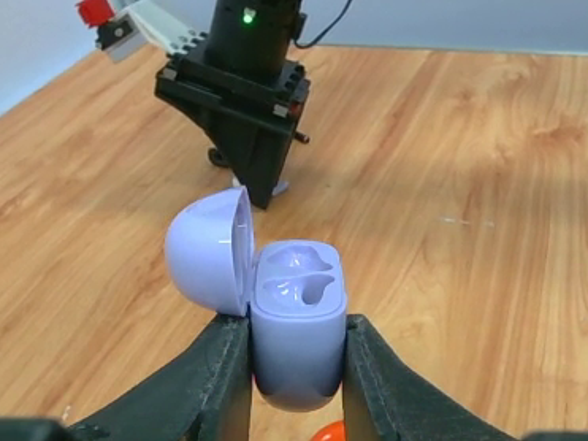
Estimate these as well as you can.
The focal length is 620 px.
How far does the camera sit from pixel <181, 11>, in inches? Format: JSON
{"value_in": 35.9}
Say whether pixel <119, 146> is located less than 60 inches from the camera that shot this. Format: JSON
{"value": true}
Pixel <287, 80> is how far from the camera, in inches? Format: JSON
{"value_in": 17.5}
